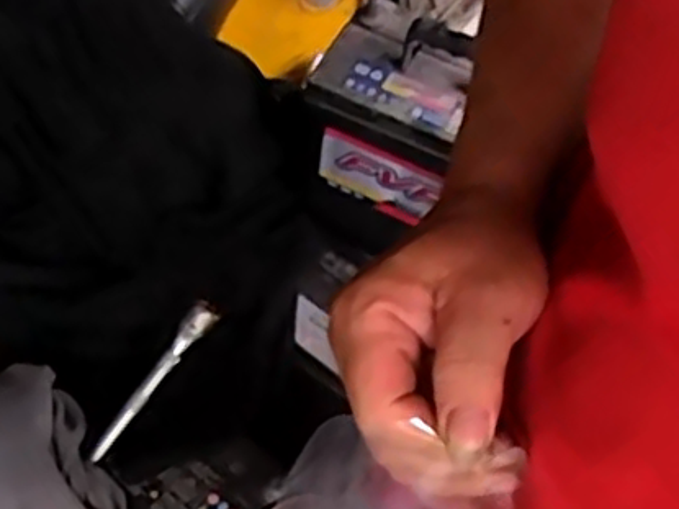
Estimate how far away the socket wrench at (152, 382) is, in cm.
80.5
